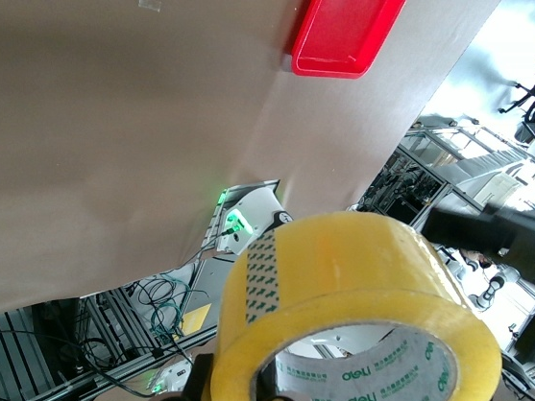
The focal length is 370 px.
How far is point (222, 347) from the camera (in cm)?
12.9
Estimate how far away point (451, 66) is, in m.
1.21
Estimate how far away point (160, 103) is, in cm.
61.5
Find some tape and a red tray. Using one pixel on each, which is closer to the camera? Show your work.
Tape: at (329, 272), depth ≈ 11.8 cm
Red tray: at (343, 33), depth ≈ 76.8 cm
Depths: 11.8 < 76.8
Closer to the camera: tape
